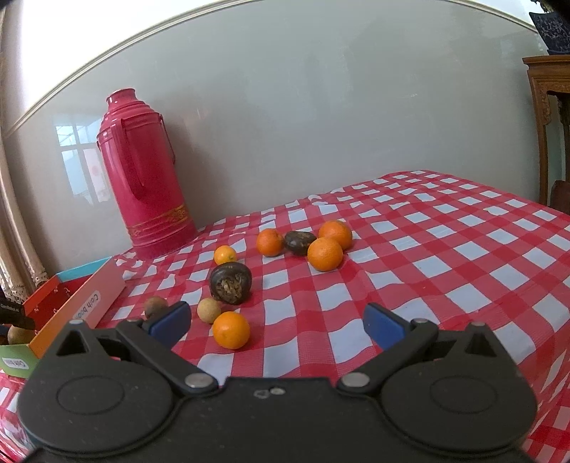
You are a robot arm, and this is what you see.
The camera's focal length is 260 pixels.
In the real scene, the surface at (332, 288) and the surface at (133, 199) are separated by forty-one centimetres, point to point.
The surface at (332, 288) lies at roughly twenty-six centimetres from the camera.
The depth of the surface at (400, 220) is thirty-six centimetres.
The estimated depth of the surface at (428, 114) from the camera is fifty-seven centimetres.
